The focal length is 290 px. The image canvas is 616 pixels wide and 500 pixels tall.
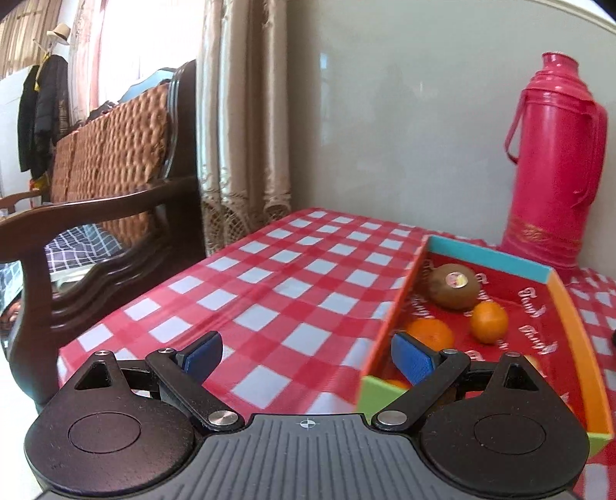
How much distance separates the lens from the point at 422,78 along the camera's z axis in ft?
1.450

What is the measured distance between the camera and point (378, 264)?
1.252ft

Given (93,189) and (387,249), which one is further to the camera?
(93,189)

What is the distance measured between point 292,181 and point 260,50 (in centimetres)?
32.9

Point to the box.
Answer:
[581, 348]

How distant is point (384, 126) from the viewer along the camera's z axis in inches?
20.61

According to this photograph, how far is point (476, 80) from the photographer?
389 mm

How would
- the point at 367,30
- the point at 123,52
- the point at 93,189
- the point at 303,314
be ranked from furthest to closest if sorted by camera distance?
the point at 123,52 → the point at 93,189 → the point at 367,30 → the point at 303,314

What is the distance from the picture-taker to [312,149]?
2.043ft

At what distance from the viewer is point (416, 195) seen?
1.788 feet

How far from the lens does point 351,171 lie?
59.7cm

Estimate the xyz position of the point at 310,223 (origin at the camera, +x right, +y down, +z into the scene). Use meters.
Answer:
(0.004, -0.079, 0.528)

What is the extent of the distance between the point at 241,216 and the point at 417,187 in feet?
1.227

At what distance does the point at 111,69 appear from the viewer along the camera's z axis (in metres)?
1.045

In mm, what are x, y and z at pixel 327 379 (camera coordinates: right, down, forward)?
(15, 86, 206)

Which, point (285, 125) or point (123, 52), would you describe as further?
point (123, 52)

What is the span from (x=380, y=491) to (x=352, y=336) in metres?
0.214

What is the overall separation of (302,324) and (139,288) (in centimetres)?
51.6
